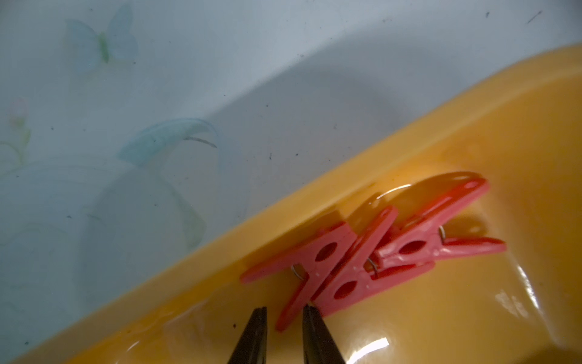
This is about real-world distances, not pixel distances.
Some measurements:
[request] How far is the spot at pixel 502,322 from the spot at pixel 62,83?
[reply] 25.5 cm
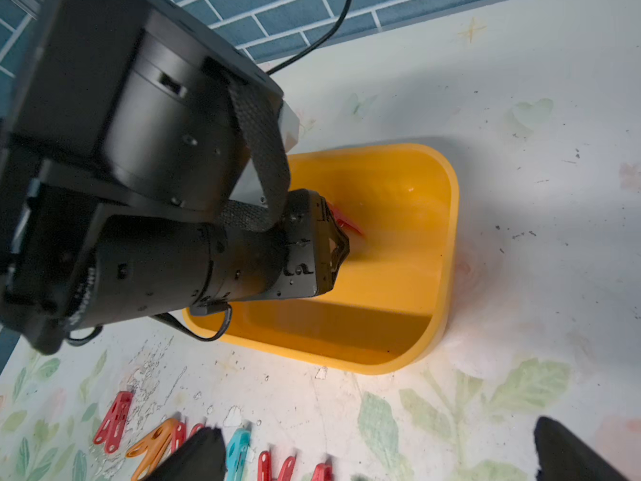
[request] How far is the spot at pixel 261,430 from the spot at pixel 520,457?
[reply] 21.3 cm
